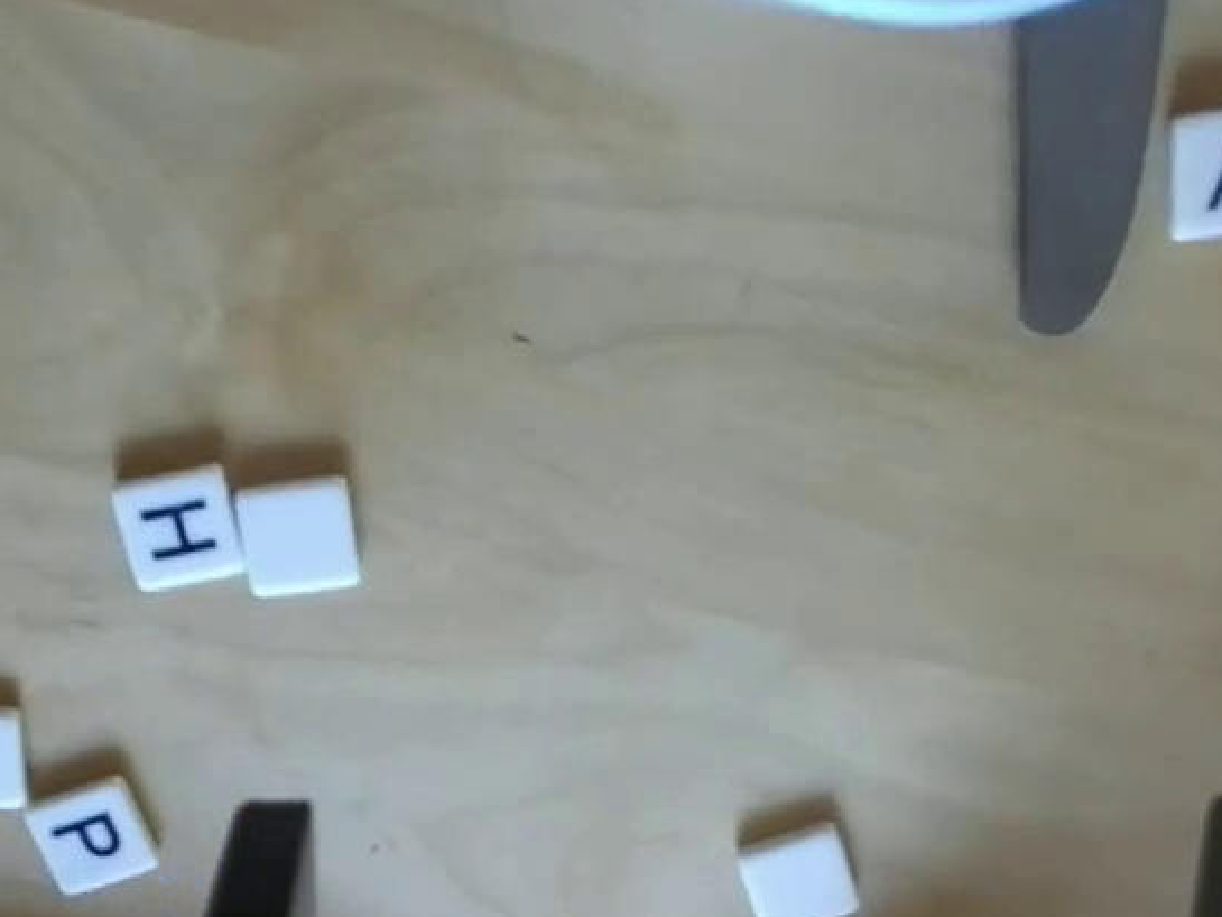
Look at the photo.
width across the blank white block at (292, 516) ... 0.7 inches
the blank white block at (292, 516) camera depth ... 10.7 inches
